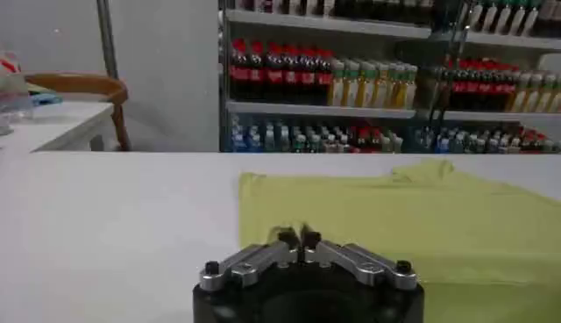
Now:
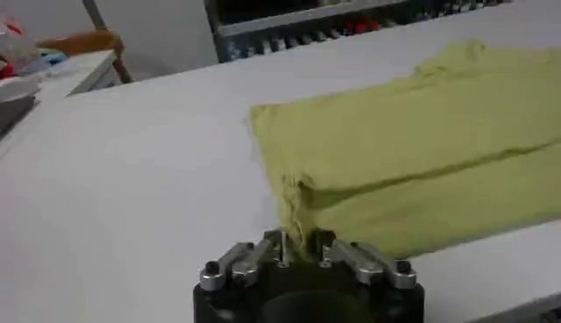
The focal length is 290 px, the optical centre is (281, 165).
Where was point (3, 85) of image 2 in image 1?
out of view
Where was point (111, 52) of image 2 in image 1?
[111, 105]
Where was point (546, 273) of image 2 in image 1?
out of view
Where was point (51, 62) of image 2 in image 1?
[39, 102]
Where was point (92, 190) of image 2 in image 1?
out of view
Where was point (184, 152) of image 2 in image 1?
[146, 281]
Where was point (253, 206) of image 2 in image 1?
out of view
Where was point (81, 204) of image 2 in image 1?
out of view
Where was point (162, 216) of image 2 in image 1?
out of view
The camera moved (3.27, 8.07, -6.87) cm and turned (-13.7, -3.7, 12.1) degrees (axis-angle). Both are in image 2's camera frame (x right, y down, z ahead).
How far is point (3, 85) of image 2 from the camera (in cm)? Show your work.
In image 1: out of view, so can't triangulate
Depth by eye: about 62.1 cm
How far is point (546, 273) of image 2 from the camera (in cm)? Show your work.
In image 1: out of view, so can't triangulate
Depth by eye: about 19.2 cm
